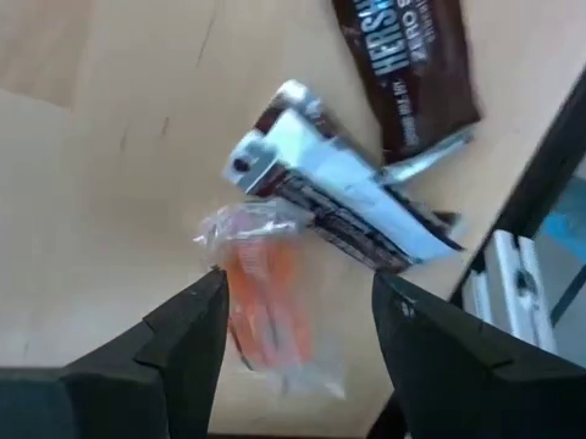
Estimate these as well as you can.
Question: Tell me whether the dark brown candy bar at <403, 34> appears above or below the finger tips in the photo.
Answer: Above

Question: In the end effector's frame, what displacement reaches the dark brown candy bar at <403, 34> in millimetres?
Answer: Right: 23 millimeters, then up: 66 millimeters, then forward: 11 millimeters

